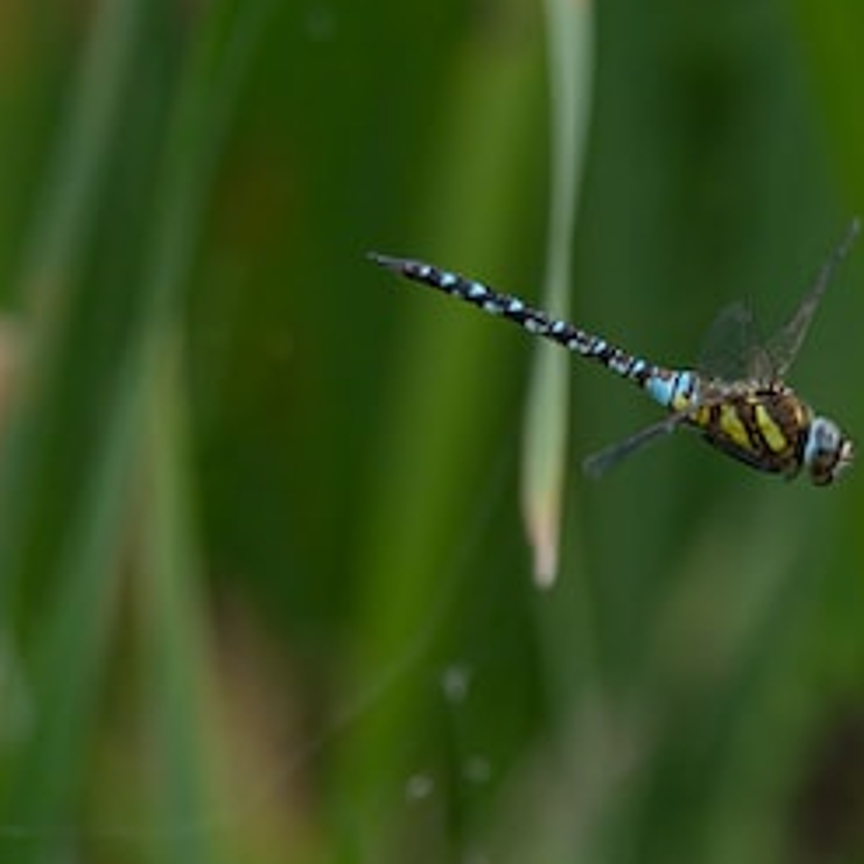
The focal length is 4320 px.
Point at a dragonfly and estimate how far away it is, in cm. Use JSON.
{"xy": [704, 393], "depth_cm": 50.7}
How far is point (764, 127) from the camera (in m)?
0.610
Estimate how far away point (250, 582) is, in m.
0.605
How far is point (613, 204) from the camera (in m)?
0.603
